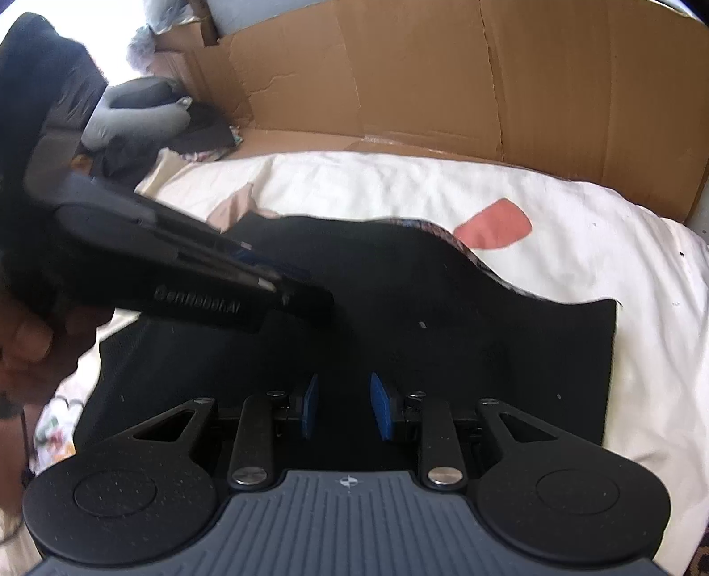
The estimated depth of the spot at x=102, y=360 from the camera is 22.7 centimeters.
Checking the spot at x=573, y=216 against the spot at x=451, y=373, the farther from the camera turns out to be the spot at x=573, y=216.
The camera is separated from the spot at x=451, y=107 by 33.2 centimeters.
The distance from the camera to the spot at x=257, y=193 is 37.8 centimeters.
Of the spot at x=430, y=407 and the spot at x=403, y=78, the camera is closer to the spot at x=430, y=407.
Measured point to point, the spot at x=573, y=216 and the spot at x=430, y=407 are 24.4 centimeters apart.
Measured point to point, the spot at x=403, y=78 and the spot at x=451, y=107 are 7.1 centimeters apart.
